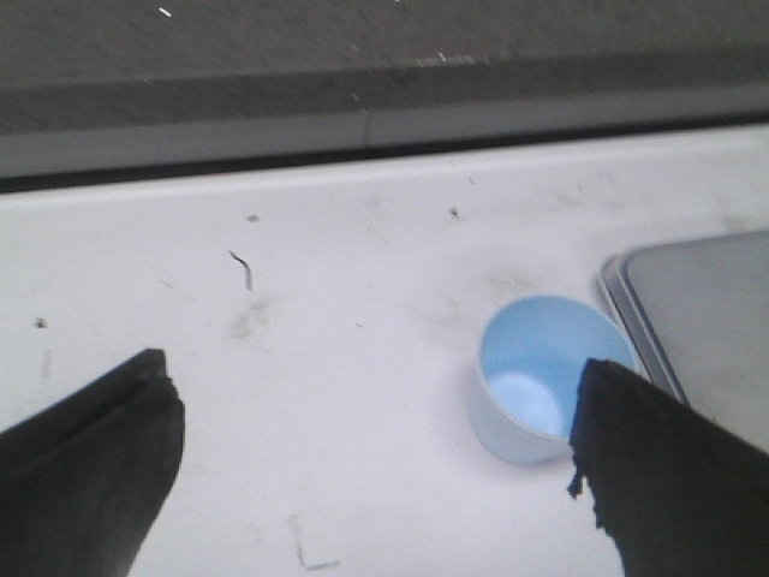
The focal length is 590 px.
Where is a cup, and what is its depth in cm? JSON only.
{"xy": [537, 343], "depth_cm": 33.2}
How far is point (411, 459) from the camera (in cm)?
33.6
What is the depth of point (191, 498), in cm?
32.0
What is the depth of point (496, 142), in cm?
47.7
